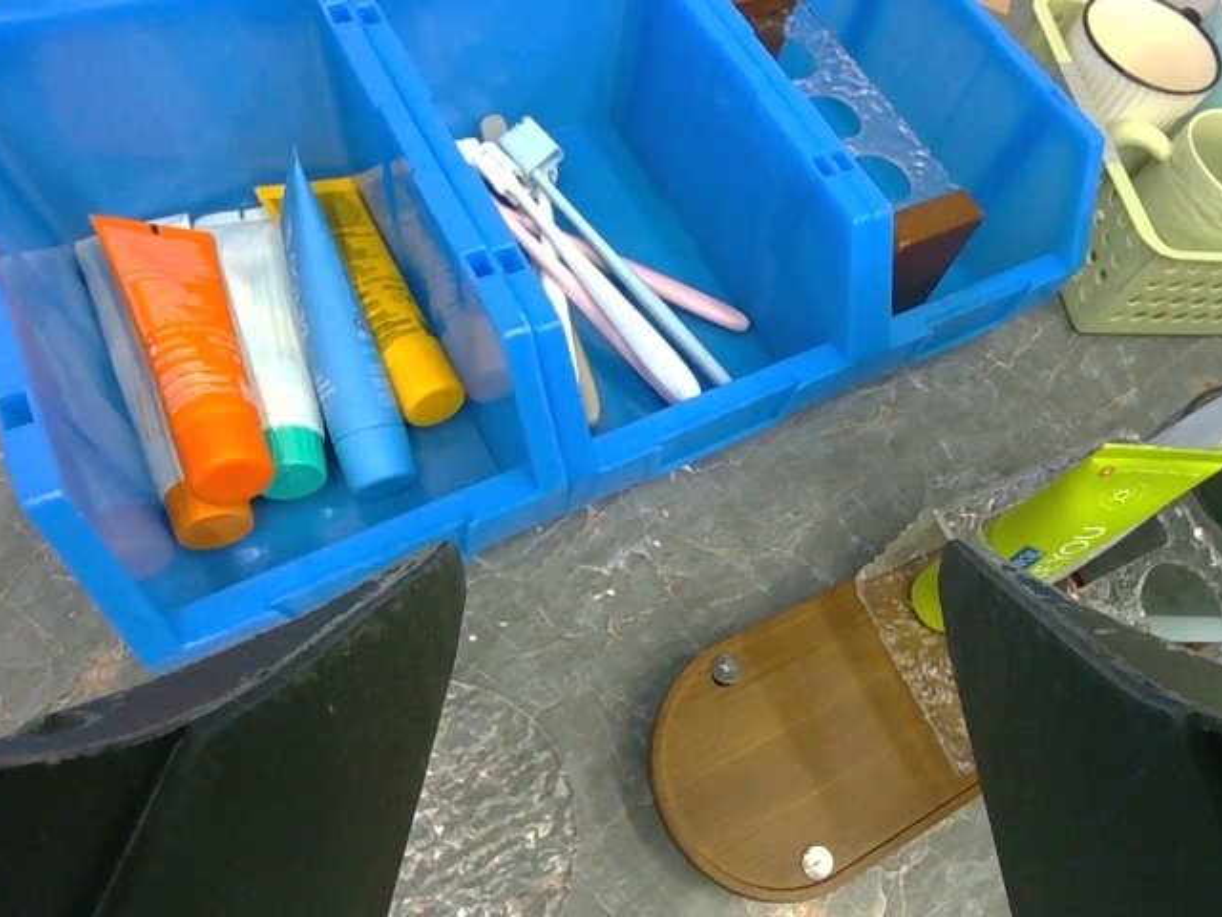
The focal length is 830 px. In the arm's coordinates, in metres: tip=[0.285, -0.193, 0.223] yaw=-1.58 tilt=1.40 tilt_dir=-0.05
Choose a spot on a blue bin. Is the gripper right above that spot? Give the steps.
Blue bin: pixel (88, 106)
Spot straight below the gripper: (598, 761)
Offset right in the image ≈ -0.223 m
Offset up in the image ≈ 0.225 m
Image right, in the arm's axes = (cos(yaw), sin(yaw)) = (cos(-1.58), sin(-1.58)) = (-0.009, -1.000)
Image up, in the arm's axes = (-sin(yaw), cos(yaw)) = (1.000, -0.009)
Move = offset right × image right + offset up × image up = -0.223 × (-0.009, -1.000) + 0.225 × (1.000, -0.009) = (0.227, 0.221) m
Target = tip + move = (0.285, -0.193) + (0.227, 0.221) = (0.512, 0.028) m
Distance to move = √(0.227² + 0.221²) = 0.317 m
Lined up (within 0.02 m)? 0.317 ≥ 0.02, so no
